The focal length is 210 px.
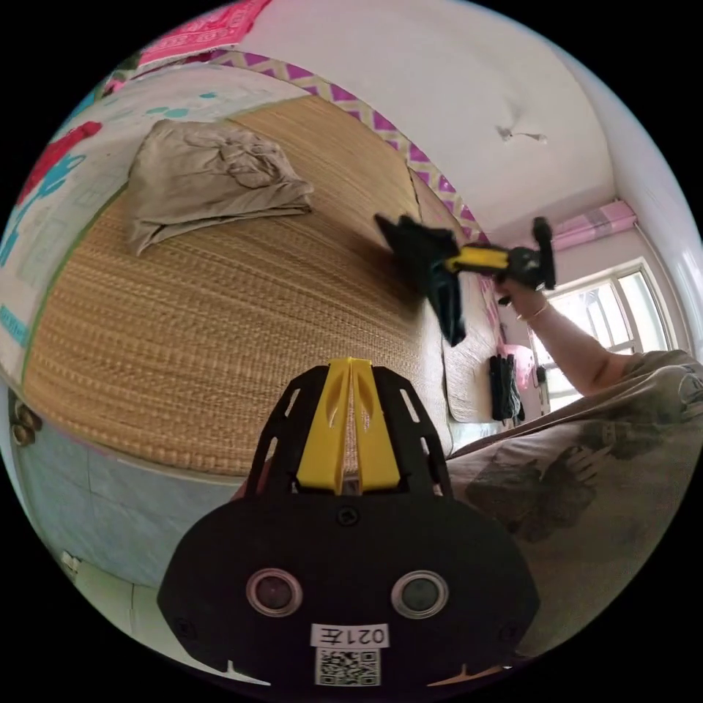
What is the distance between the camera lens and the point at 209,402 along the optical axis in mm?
266

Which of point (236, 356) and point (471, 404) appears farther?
point (471, 404)

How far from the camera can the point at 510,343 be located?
2062 millimetres

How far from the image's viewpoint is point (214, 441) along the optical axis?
255 mm

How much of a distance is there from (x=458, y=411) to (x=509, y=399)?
67.0 centimetres

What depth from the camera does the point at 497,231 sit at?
202.3 centimetres

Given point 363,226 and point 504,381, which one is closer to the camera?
point 363,226

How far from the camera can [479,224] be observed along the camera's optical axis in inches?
79.28

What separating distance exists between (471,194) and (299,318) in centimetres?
259.7

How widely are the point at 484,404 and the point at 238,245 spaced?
1317mm

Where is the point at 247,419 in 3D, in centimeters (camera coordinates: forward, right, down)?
(29.7, -17.0, 9.7)

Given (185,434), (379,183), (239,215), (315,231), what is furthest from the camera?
(379,183)

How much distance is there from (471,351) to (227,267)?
1165mm

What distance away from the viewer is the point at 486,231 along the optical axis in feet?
6.806

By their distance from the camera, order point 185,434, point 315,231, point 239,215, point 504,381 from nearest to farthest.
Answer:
point 185,434, point 239,215, point 315,231, point 504,381

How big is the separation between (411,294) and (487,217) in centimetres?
241.1

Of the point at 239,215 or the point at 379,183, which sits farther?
the point at 379,183

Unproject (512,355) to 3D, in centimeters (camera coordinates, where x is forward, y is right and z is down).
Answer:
(120.2, 110.1, -2.4)

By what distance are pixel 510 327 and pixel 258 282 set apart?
2716mm

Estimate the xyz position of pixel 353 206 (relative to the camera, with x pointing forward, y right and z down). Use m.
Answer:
(0.609, -0.004, -0.534)

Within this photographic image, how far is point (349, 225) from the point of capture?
56.7cm

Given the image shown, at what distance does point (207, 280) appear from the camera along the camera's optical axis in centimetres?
29.5

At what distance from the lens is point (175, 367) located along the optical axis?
0.241 meters
